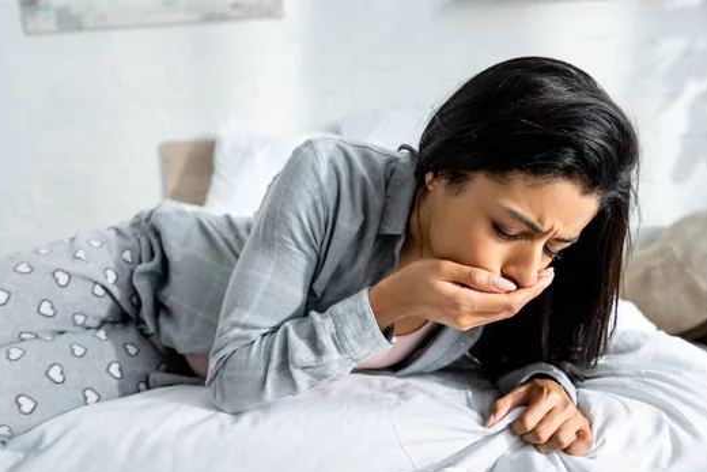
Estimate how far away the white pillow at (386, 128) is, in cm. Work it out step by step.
Edges: (339, 125), (429, 120)
Physical size ≈ 25.9 cm
Apparent size = √((429 − 339)² + (125 − 120)²) = 90 px
Focal length ≈ 610 px
Distance = focal length × physical size / apparent size = 610 × 25.9 / 90 = 175.5 cm
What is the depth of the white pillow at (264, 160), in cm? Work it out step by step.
Edges: (216, 136), (335, 135)
Physical size ≈ 34.3 cm
Apparent size = √((335 − 216)² + (136 − 135)²) = 119 px
Distance = focal length × physical size / apparent size = 610 × 34.3 / 119 = 175.8 cm
